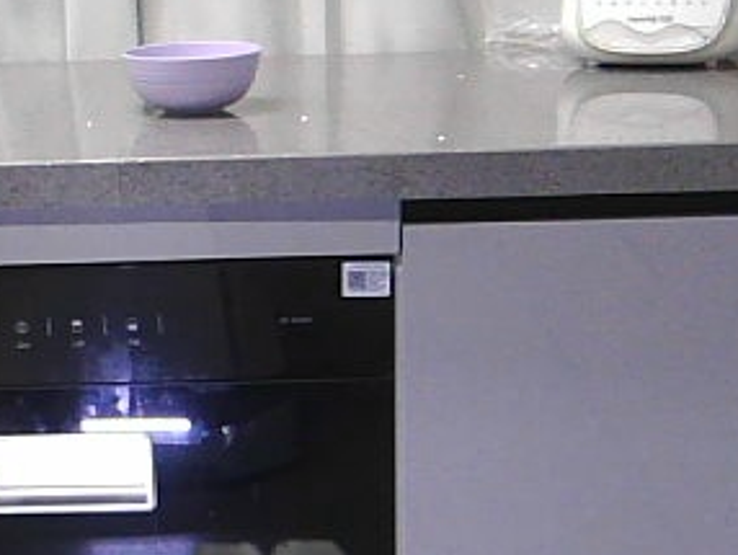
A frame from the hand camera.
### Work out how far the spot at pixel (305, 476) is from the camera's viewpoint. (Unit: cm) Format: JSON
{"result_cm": 109.8}

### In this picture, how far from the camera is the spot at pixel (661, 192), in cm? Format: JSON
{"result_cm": 102.8}

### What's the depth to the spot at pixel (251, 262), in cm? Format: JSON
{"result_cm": 103.8}

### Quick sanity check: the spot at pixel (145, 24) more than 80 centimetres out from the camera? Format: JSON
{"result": true}

